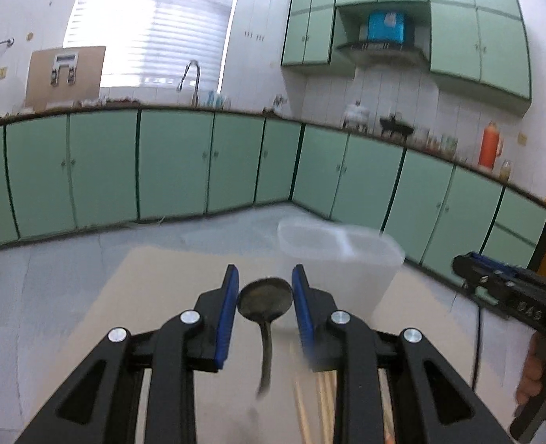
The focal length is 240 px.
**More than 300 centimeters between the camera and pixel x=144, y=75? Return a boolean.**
false

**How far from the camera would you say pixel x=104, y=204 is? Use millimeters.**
From the lens, pixel x=104, y=204 is about 1183 millimeters away.

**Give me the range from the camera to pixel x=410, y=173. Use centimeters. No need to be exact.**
Seen from the camera, pixel x=410, y=173 lies at a depth of 138 centimeters.

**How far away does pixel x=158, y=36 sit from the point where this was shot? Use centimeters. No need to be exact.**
Pixel x=158, y=36 sits 133 centimeters from the camera.

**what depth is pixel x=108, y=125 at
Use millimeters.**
Relative to the camera, pixel x=108, y=125 sits at a depth of 1024 millimeters.

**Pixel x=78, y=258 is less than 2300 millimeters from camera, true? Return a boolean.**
true

